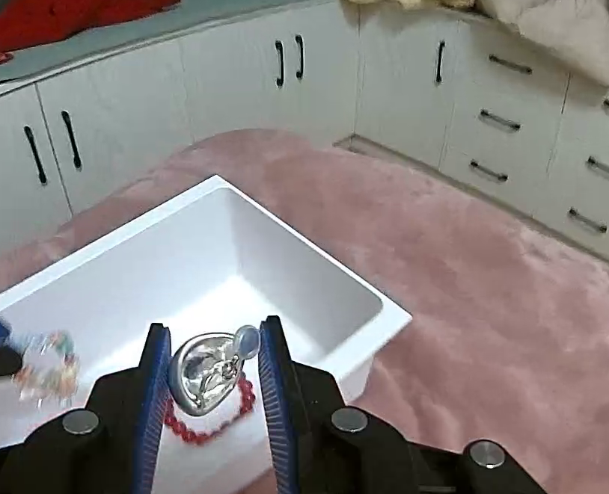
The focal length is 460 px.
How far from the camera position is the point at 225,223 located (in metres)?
0.355

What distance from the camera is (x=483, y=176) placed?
1.389 metres

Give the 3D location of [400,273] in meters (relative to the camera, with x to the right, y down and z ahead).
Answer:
(0.083, 0.023, 0.387)

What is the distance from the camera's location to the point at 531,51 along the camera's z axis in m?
1.058

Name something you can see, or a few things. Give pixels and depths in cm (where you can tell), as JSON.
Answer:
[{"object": "multicoloured bracelet", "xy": [51, 369]}, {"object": "red garment", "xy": [66, 14], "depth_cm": 89.3}, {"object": "pink blanket", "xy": [554, 391], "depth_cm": 30.2}]

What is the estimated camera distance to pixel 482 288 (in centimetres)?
37.1

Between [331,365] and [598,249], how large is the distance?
4.349 feet

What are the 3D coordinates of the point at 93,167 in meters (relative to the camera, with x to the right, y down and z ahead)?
(-0.465, -0.176, 0.930)

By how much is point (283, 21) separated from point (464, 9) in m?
0.525

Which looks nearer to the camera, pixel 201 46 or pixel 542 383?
pixel 542 383

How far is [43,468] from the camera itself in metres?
0.058

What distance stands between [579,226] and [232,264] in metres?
1.231

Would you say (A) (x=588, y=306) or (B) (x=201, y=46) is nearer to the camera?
(A) (x=588, y=306)

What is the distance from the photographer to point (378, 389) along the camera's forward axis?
323mm

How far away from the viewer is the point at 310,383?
0.324ft

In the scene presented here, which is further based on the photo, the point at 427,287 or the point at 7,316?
the point at 427,287

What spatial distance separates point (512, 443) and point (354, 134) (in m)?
1.489

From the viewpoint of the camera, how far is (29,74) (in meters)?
0.721
